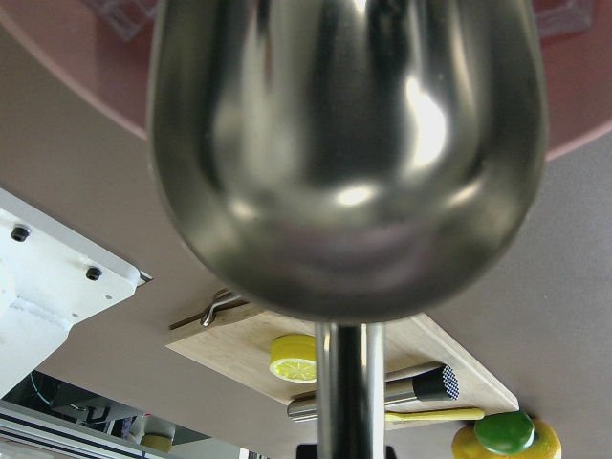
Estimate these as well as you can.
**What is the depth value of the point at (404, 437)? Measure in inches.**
Estimated at 26.2 inches.

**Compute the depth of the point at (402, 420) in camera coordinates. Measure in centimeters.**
53.7 centimeters.

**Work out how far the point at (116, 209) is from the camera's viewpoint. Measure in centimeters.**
The camera is 31.6 centimeters from the point at (116, 209).

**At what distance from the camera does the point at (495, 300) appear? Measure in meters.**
0.367 meters, roughly.

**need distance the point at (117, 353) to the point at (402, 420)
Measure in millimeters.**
Estimated: 347 millimeters.

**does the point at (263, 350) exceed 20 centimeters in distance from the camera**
yep

